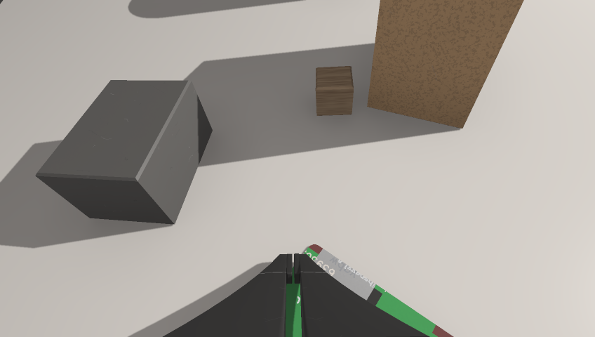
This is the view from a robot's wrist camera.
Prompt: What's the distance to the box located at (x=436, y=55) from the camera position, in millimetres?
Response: 147 mm

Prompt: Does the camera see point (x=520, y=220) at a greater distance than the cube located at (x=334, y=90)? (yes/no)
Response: no

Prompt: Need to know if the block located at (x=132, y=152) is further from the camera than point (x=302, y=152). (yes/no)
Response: no

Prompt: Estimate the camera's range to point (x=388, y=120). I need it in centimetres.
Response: 18.1 cm

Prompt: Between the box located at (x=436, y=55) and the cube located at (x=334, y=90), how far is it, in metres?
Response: 0.054 m

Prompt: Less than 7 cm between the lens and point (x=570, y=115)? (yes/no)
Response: no

